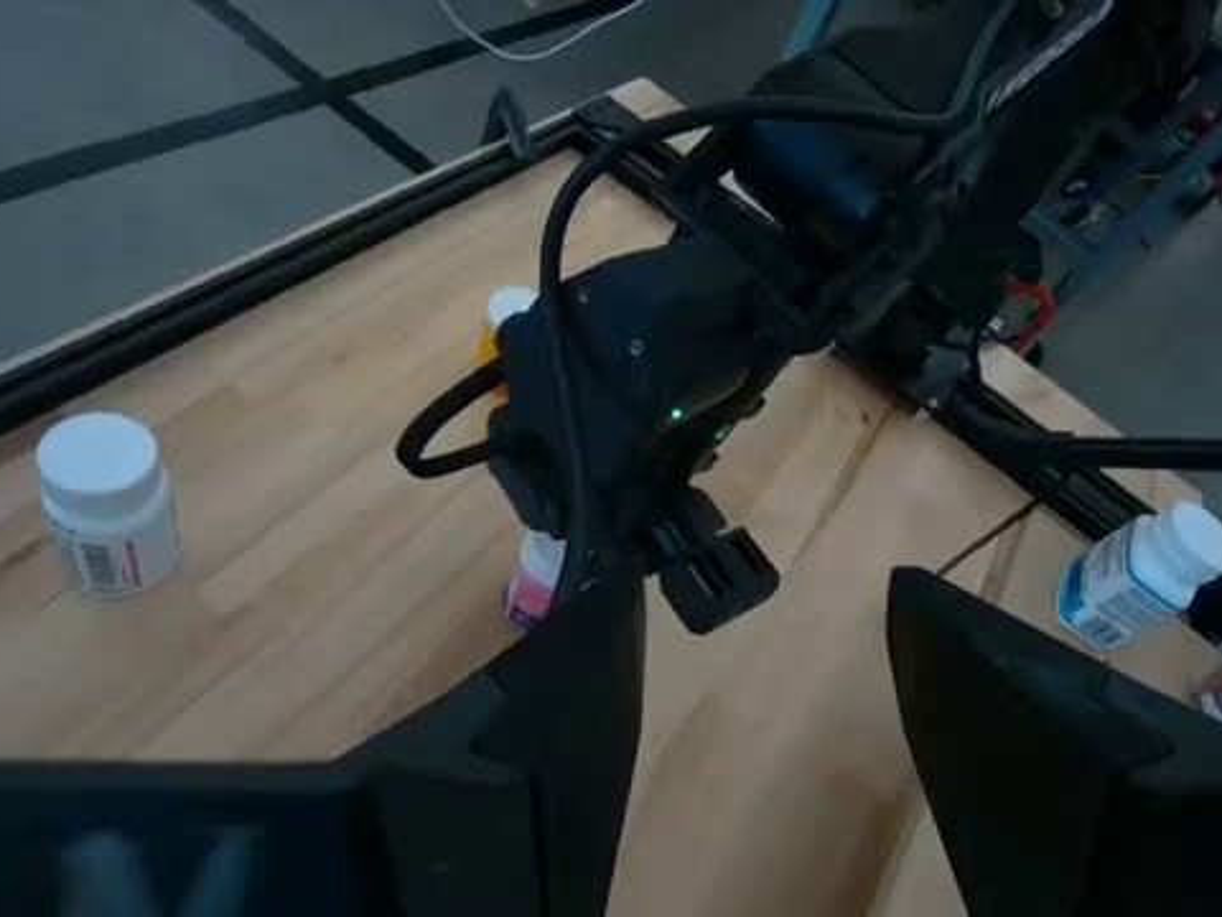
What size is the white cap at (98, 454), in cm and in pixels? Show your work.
Real span ≈ 4.6 cm
Edge pixels: (98, 413), (98, 513)
Span in the image = 513 − 413 = 100 px
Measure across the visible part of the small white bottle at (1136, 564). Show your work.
Real span ≈ 5.0 cm
Edge pixels: (1118, 533), (1169, 618)
Span in the image = √((1169 − 1118)² + (618 − 533)²) = 99 px
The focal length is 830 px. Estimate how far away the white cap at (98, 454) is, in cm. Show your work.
Distance = focal length × real span / span in the image = 830 × 4.6 / 100 = 38.2 cm
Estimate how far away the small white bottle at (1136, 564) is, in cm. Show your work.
Distance = focal length × real span / span in the image = 830 × 5.0 / 99 = 41.9 cm
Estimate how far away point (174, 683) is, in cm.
40.3
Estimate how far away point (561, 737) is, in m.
0.064
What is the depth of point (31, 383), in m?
0.445
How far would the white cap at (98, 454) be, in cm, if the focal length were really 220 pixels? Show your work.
Distance = focal length × real span / span in the image = 220 × 4.6 / 100 = 10.1 cm
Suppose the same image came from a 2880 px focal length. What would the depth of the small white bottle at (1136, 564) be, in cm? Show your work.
Distance = focal length × real span / span in the image = 2880 × 5.0 / 99 = 145.5 cm
